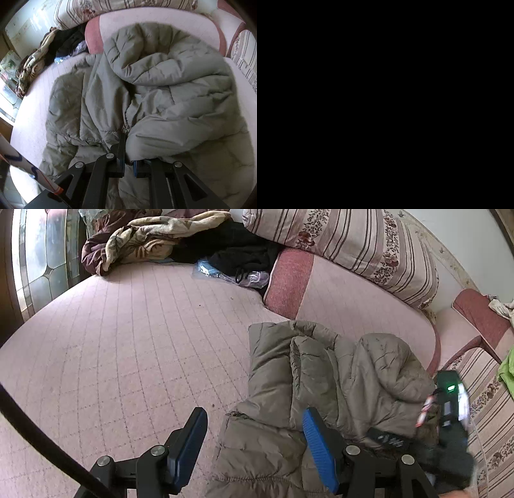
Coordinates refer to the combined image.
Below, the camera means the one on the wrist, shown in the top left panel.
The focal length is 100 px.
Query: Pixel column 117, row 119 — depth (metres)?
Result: roughly 0.115 m
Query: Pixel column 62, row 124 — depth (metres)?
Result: roughly 0.123 m
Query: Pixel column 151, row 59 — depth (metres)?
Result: roughly 0.106 m
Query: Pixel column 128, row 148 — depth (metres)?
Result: roughly 0.079 m
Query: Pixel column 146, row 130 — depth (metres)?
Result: roughly 0.078 m
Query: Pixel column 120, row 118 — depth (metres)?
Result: roughly 0.117 m
